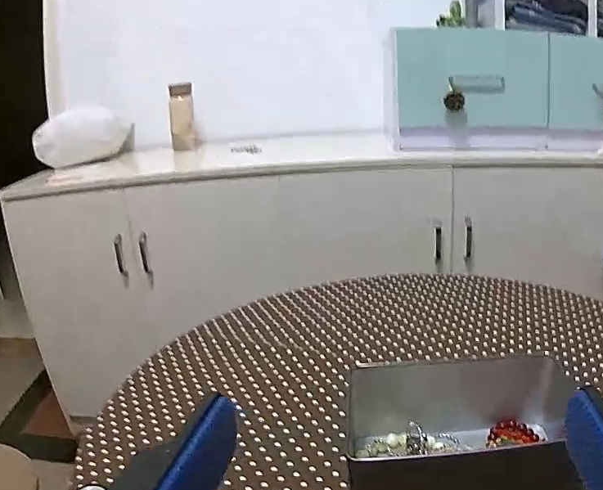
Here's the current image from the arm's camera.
I'm trying to figure out how much farther back pixel (392, 165) is than pixel (330, 452). Any idea in centimeters? Digits only.
Answer: 72.0
Could you estimate how far the tin at (456, 477) is from the camera in centimeters? Digits only.
Answer: 24.0
Is pixel (433, 262) nearer to the camera than pixel (330, 369), or the other way round?
Answer: pixel (330, 369)
What depth does the camera see pixel (179, 54) at in centimeters? Digits only.
Answer: 146.9
Does the camera see pixel (586, 300) at a greater distance than pixel (487, 124)?
Answer: No
If I drew a straight line from pixel (330, 452) to the tin at (456, 477), how long would it be in centimeters? Digits only.
Answer: 11.9
